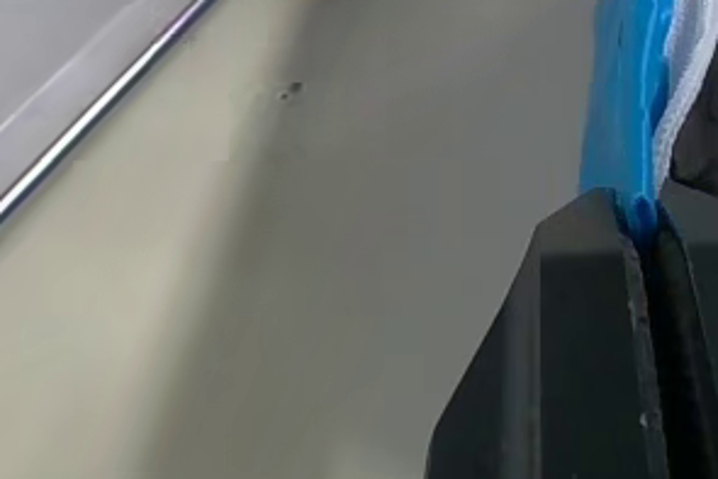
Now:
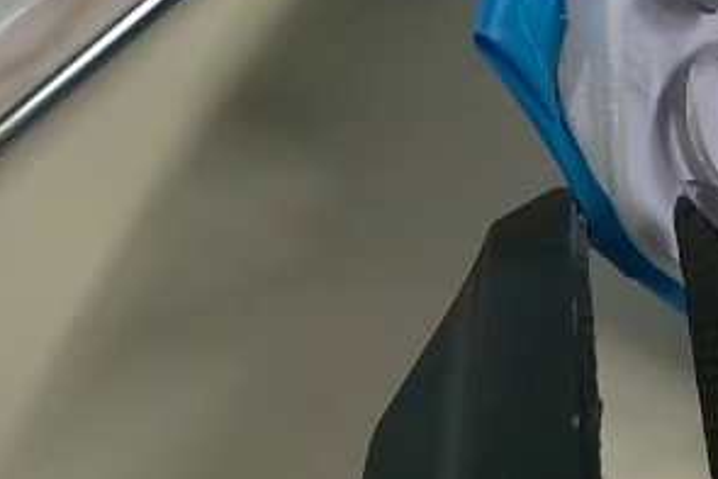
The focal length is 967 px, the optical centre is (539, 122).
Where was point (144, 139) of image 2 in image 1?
out of view
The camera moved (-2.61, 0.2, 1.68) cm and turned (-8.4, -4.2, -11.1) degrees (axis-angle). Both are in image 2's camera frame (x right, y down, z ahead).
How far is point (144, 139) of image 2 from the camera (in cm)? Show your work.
Same point in image 1: out of view, so can't triangulate
Estimated depth ≈ 12.5 cm
